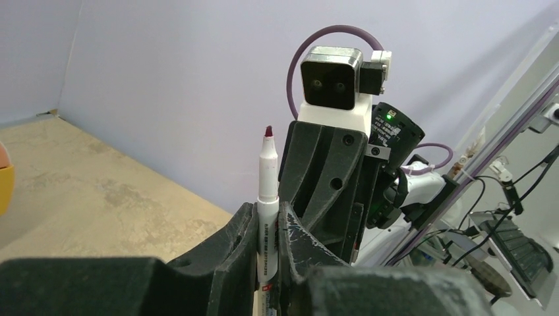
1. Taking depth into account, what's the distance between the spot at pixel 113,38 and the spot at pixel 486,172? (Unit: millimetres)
992 millimetres.
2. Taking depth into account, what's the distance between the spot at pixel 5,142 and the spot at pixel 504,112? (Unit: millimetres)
1143 millimetres.
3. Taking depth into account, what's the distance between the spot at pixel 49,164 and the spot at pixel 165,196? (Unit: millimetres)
251 millimetres.
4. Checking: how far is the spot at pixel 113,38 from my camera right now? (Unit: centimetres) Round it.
71 centimetres.
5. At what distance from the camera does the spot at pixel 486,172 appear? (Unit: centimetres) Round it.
69 centimetres.
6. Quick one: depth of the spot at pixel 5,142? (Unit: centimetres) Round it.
60 centimetres.
